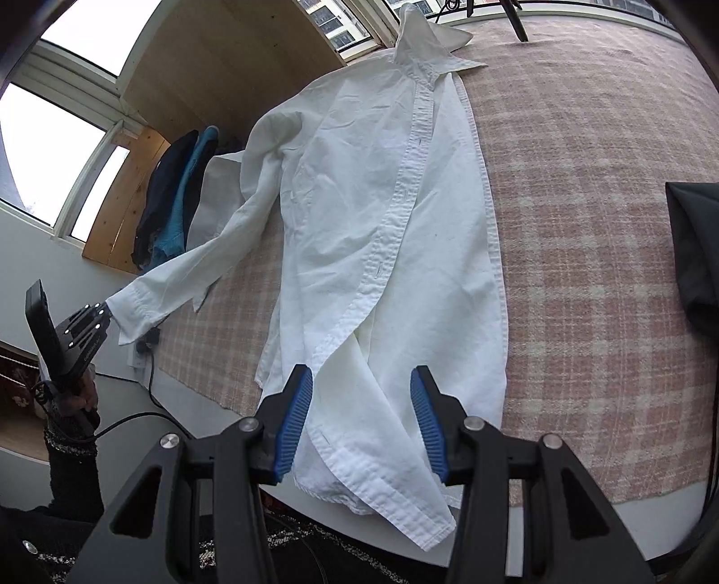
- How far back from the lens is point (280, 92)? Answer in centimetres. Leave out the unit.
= 39.2
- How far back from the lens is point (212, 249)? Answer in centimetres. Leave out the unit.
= 30.8
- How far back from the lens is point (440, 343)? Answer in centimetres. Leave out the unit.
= 17.6
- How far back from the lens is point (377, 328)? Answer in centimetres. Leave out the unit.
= 20.6
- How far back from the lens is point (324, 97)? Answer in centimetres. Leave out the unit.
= 31.3
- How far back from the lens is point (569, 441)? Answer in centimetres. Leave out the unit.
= 11.9
